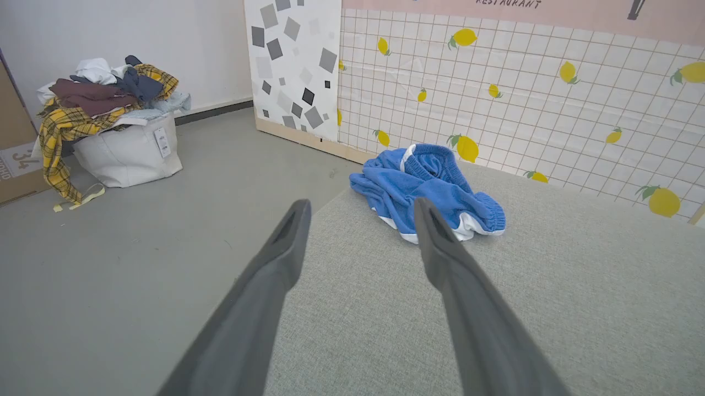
Query: please estimate depth for the shorts located at (426, 189)
Round it.
Result: The camera is 33 cm from the shorts located at (426, 189).
Query: Work out which of the spot at pixel (129, 176) and the spot at pixel (243, 148) is closer to the camera.
Result: It's the spot at pixel (129, 176).
Query: What depth does the camera see the spot at pixel (377, 308) at? Round it.
Result: Its depth is about 25 cm.
Query: Estimate how far from the lens the spot at pixel (573, 56) is. Round it.
Result: 74 cm.
Query: camera distance: the spot at pixel (537, 82) less than the spot at pixel (272, 132)? Return a boolean.
Result: true
Query: Can you estimate how far the shorts located at (426, 189) is from the spot at pixel (377, 308)? Round it.
Result: 15 cm or so.
